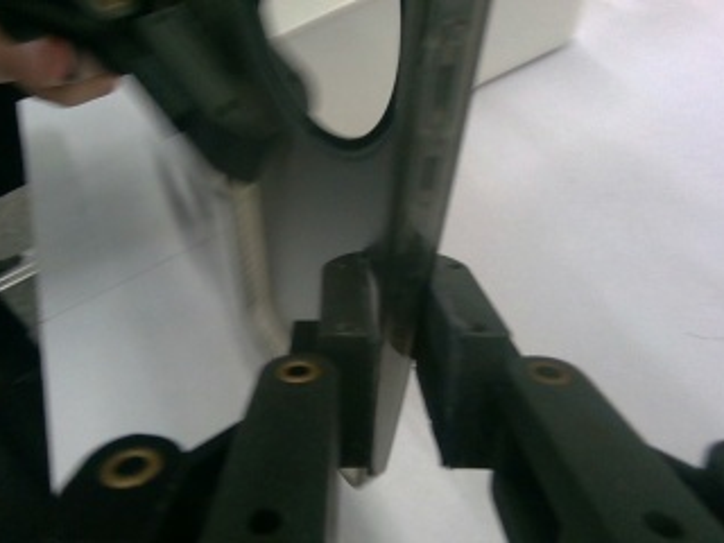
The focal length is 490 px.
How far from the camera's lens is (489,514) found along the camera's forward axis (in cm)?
19.3

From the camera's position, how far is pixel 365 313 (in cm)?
8.3

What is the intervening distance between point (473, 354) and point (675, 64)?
325 mm

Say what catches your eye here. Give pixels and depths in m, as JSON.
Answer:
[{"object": "case", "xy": [433, 136], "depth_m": 0.073}]

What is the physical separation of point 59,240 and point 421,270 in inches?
12.39

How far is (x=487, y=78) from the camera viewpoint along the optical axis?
32.1 cm

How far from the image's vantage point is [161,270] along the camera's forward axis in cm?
29.1

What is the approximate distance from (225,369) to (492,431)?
193 mm

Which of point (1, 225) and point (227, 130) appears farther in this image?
point (1, 225)

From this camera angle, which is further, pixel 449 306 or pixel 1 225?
pixel 1 225

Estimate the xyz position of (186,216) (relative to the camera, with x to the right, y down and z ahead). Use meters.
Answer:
(-0.113, -0.036, 0.312)

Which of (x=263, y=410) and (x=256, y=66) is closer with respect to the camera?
(x=263, y=410)

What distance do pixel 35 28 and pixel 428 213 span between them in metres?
0.10

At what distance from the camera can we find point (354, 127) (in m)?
0.30

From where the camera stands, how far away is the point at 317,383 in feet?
0.22

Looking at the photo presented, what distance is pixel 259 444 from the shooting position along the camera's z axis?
5.7 cm

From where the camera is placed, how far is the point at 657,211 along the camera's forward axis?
254 mm

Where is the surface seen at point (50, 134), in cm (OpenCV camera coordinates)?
(-25.1, -11.0, 38.6)
